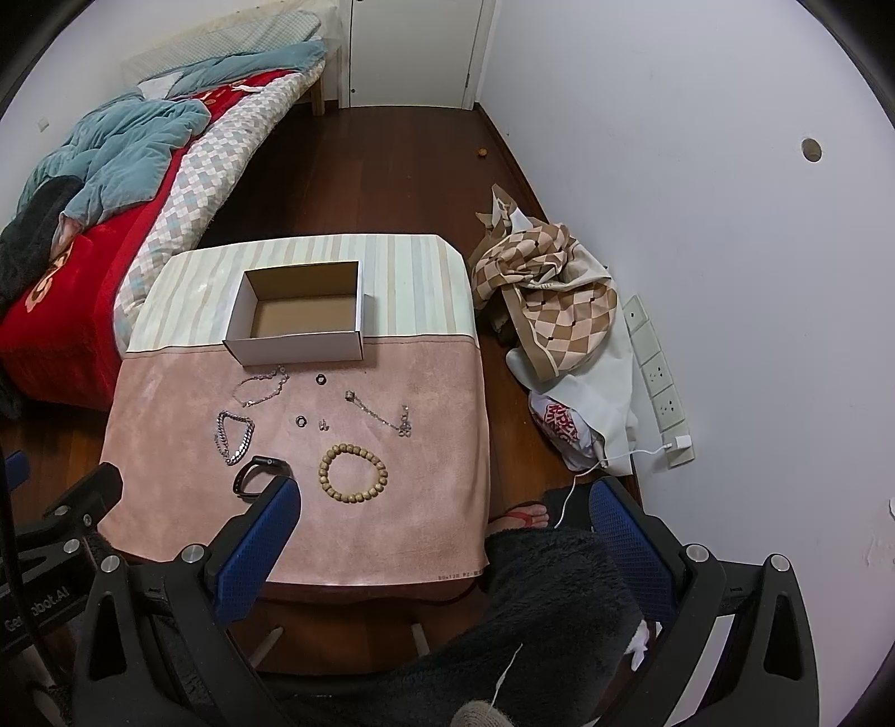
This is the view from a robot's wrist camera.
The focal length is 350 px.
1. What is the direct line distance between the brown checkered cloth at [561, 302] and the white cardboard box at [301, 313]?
64.1 centimeters
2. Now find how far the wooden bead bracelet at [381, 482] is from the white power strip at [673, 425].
66.1 centimeters
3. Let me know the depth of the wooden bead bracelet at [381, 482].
37.9 centimeters
